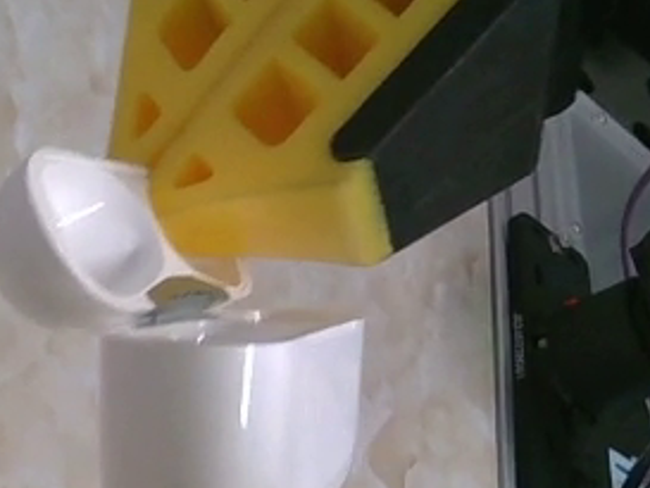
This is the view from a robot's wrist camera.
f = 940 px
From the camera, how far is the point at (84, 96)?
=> 385 millimetres.
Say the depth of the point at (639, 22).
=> 152 millimetres.
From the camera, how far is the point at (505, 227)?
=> 581 millimetres.
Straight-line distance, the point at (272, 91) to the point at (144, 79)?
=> 21 millimetres.
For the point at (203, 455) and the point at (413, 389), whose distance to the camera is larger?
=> The point at (413, 389).
